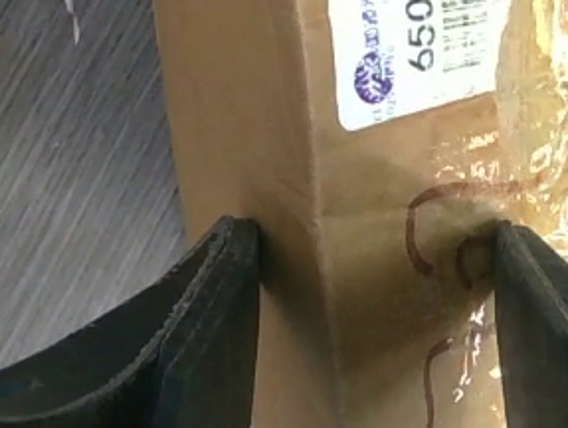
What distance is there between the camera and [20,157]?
0.647 feet

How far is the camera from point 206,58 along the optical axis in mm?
141

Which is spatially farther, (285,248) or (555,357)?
(285,248)

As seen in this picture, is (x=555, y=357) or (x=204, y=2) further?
(x=204, y=2)

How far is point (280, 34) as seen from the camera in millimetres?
114

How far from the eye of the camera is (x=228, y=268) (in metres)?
0.12

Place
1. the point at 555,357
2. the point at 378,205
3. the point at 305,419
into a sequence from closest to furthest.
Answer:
1. the point at 555,357
2. the point at 378,205
3. the point at 305,419

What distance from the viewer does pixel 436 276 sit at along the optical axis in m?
0.14

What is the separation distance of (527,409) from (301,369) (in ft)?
0.15

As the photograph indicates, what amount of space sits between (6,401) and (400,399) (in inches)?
3.30

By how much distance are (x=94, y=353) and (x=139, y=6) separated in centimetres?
12.1

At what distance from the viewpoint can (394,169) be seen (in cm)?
12.5

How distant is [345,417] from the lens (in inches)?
5.31

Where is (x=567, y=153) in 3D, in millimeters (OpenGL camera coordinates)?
(55, 11, -144)

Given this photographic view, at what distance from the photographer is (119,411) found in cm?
7.1

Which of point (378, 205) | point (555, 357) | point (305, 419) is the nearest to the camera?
point (555, 357)

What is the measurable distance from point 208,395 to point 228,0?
6.2 cm

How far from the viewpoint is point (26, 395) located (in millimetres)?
73

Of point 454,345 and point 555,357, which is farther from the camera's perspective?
point 454,345

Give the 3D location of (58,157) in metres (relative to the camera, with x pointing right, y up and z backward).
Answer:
(-0.054, 0.014, -0.199)

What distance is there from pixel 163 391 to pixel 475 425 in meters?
0.09

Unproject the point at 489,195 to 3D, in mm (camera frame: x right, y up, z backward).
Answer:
(37, 3, -137)
